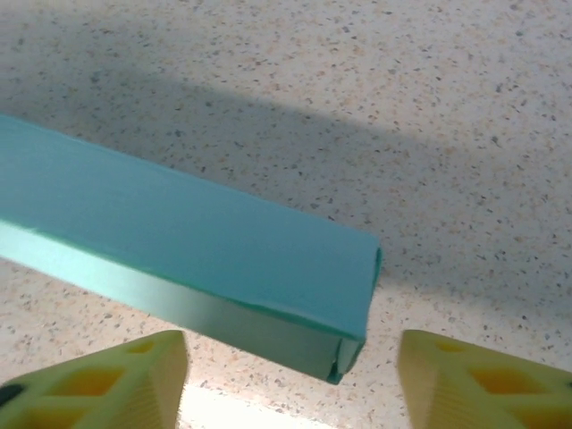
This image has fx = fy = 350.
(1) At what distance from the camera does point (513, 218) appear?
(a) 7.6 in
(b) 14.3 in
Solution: a
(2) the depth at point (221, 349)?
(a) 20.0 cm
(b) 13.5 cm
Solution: a
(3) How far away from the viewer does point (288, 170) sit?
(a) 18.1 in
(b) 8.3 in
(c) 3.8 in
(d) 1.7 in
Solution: b
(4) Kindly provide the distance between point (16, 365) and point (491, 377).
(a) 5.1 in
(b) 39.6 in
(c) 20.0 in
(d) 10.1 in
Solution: d
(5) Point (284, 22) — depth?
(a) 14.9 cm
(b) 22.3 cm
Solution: b
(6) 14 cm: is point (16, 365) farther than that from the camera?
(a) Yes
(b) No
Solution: a
